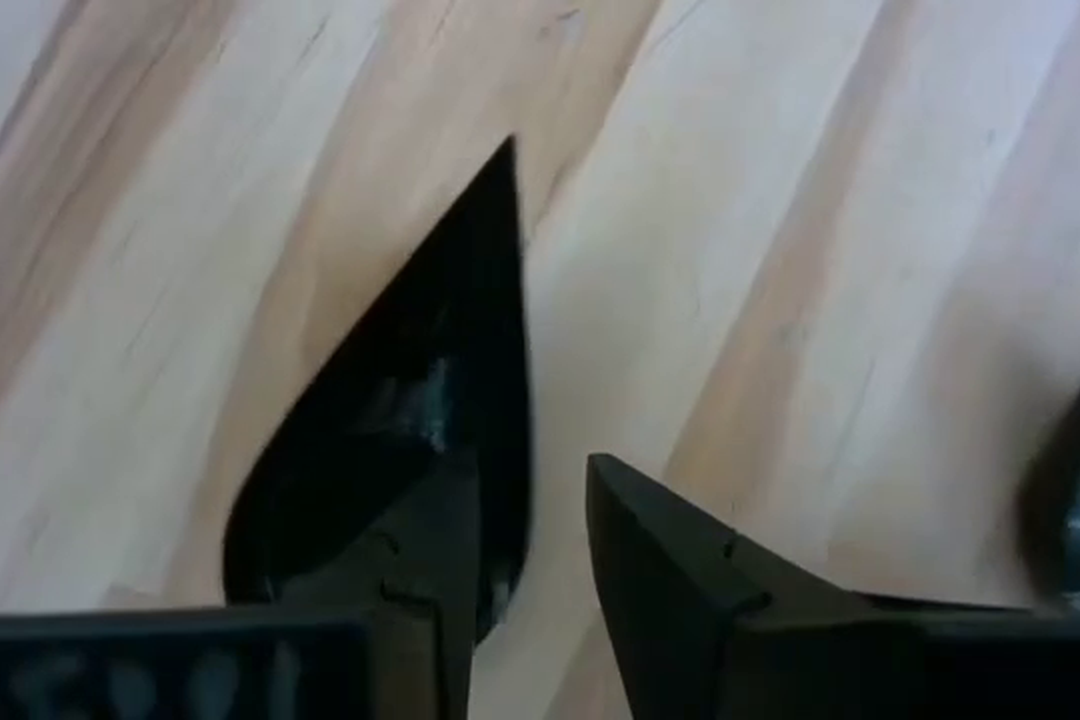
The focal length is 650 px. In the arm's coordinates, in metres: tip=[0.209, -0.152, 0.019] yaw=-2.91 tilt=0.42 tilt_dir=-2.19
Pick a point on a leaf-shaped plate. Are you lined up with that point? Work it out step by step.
Leaf-shaped plate: at (407, 409)
Going straight down, the gripper lands at: (516, 465)
Gap right in the image ≈ -0.021 m
Gap up in the image ≈ 0.011 m
Image right, in the arm's axes = (cos(yaw), sin(yaw)) = (cos(-2.91), sin(-2.91)) = (-0.973, -0.230)
Image up, in the arm's axes = (-sin(yaw), cos(yaw)) = (0.230, -0.973)
Move = gap right × image right + gap up × image up = -0.021 × (-0.973, -0.230) + 0.011 × (0.230, -0.973) = (0.023, -0.006) m
New position = tip + move = (0.209, -0.152) + (0.023, -0.006) = (0.232, -0.158) m
Length of the move = √(0.023² + (-0.006)²) = 0.024 m
Lined up (within 0.02 m)? 0.024 ≥ 0.02, so no
